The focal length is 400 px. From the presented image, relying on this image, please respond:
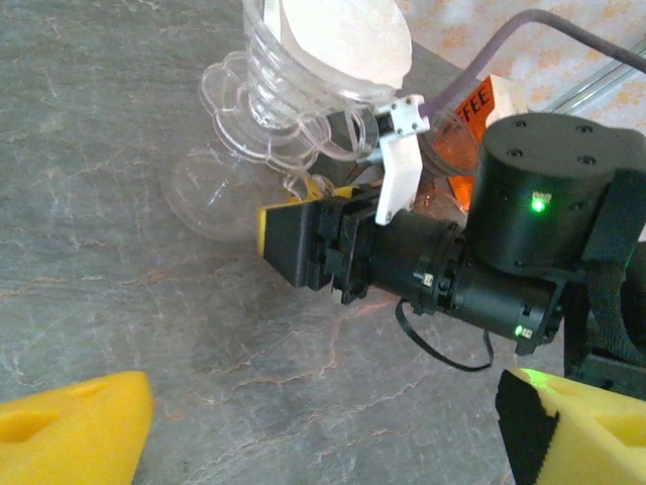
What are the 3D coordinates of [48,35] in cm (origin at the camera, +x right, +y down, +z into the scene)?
(-23.0, -17.7, 33.6)

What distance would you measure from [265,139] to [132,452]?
20.5cm

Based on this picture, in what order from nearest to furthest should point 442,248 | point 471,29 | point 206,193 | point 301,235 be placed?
point 442,248, point 301,235, point 206,193, point 471,29

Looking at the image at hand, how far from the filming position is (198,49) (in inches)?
16.62

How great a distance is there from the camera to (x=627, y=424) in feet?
0.230

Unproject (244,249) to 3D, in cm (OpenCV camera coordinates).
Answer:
(-6.5, 0.5, 35.3)

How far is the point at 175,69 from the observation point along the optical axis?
0.395 metres

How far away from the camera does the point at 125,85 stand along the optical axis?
0.356 metres

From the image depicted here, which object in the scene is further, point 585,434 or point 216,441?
point 216,441

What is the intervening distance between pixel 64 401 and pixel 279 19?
0.176 m

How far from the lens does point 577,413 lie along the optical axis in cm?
6.8

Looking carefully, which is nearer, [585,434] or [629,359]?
[585,434]

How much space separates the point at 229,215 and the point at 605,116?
867 mm

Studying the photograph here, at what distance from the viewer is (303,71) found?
0.626ft

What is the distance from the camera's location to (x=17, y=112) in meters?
0.296

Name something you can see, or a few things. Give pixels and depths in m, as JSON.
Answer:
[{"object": "filter", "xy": [338, 34], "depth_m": 0.196}, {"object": "ribbed dripper", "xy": [294, 101], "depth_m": 0.214}]

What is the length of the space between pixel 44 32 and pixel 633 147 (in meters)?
0.425

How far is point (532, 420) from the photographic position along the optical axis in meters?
0.078
